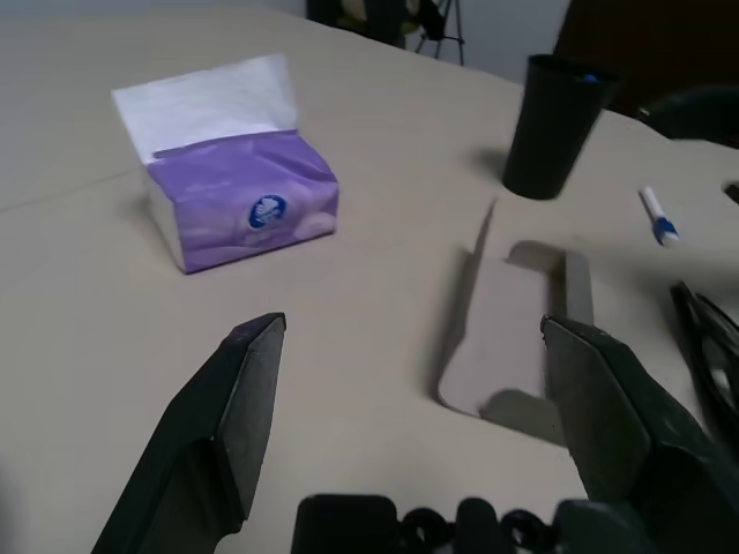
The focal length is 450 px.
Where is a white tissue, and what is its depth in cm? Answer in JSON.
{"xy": [245, 97], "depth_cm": 31.1}
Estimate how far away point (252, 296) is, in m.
0.296
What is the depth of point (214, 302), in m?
0.287
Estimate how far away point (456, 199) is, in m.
0.426
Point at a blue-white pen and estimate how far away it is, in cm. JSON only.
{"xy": [665, 233], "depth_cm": 39.6}
